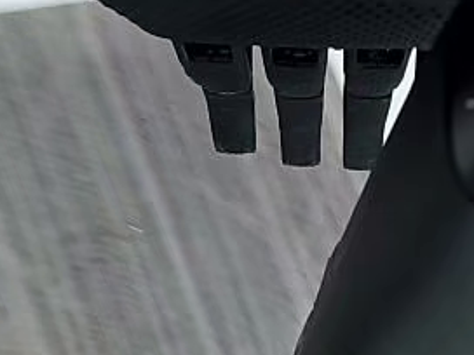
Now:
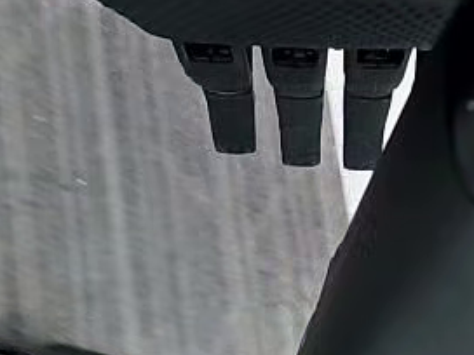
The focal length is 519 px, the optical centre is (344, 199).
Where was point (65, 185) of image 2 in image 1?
[122, 235]
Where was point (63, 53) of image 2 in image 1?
[90, 109]
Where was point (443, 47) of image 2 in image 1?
on the gripper
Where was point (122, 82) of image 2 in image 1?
[151, 124]
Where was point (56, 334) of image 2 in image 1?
out of view
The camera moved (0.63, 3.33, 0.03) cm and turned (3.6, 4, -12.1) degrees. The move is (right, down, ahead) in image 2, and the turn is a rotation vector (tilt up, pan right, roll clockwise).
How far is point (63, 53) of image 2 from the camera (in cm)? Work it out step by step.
In image 1: (90, 109)
Lens distortion: small
With the camera's turn undone = (90, 109) rotated by (-3.6, -4, 12.1) degrees = (69, 83)
Parallax in y = 83 − 53 = 30 px
Pixels from centre = 83 − 199 = -116 px
Depth = (focal length × move down − pixels from centre × move ahead) / parallax = (519 × 3.33 − (-116) × 0.03) / 30 = (1728.27 − (-3.48)) / 30 = 1731.75 / 30 = 57.7 cm
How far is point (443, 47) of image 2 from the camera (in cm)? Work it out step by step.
In image 1: it moves with the camera, so can't triangulate
Depth by eye ≈ 5.5 cm
